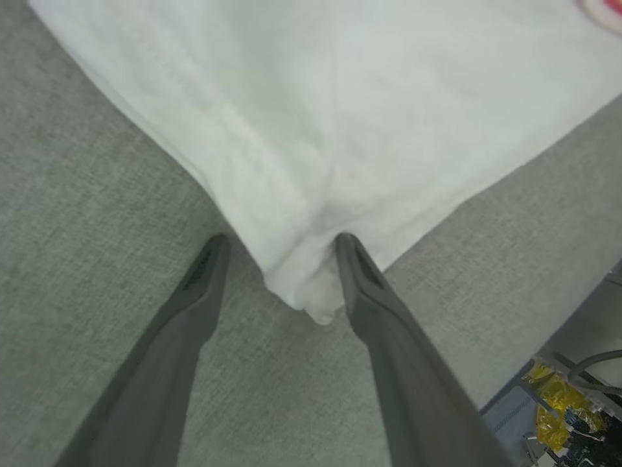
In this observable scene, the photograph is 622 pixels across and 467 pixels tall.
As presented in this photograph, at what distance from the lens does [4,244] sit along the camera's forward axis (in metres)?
0.077

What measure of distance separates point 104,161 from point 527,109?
0.145 meters

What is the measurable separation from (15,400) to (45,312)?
3.4cm

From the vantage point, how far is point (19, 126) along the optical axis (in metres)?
0.071

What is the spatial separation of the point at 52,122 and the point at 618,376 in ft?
1.290

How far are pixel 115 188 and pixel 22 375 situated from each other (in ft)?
0.223

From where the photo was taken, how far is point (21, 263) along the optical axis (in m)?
0.080

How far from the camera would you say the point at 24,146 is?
0.073 metres

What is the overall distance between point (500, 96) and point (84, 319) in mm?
157

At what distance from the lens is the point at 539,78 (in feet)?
0.392

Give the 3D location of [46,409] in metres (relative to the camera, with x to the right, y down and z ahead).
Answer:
(-0.087, 0.059, 0.093)

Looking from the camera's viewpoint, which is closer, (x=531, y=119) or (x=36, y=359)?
(x=36, y=359)

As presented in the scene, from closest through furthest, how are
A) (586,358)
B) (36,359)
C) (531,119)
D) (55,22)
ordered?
1. (55,22)
2. (36,359)
3. (531,119)
4. (586,358)

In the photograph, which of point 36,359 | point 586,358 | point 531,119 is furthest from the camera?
point 586,358

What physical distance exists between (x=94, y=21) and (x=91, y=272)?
68 millimetres

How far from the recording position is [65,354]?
0.091 m

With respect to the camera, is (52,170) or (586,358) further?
(586,358)

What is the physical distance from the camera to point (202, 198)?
9.3 centimetres

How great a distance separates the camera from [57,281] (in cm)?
8.4

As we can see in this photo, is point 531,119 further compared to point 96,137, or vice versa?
point 531,119

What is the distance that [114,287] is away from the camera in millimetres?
91

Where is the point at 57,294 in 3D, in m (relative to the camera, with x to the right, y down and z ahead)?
(-0.075, 0.019, 0.085)

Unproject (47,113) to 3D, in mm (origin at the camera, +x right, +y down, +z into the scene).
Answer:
(-69, -32, 73)
